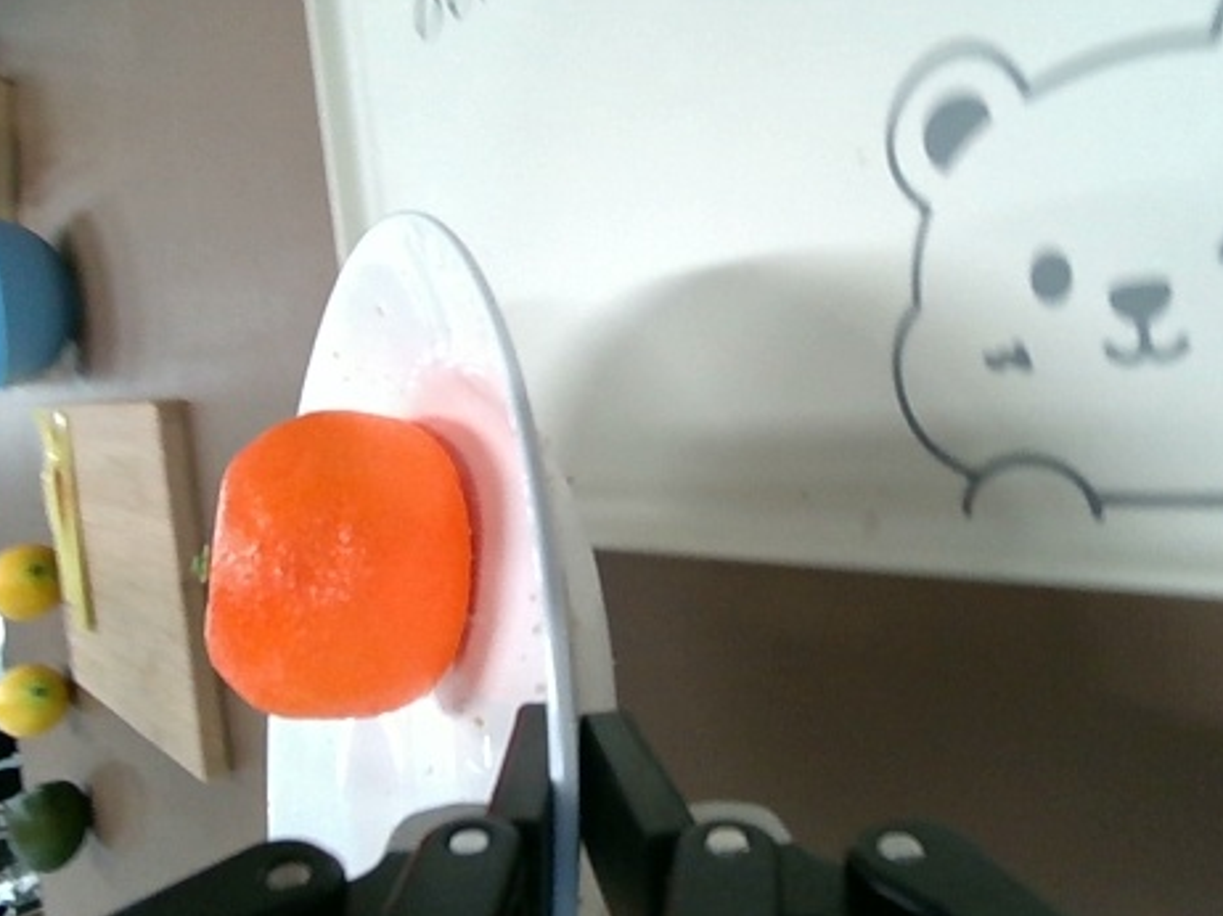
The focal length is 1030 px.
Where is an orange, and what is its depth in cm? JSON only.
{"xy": [340, 575], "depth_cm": 21.5}
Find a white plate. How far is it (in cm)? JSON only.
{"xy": [408, 345], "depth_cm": 23.9}
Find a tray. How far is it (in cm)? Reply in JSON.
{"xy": [962, 165], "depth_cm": 21.9}
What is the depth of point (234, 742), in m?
0.62
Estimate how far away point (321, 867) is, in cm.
11.2
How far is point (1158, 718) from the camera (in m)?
0.20
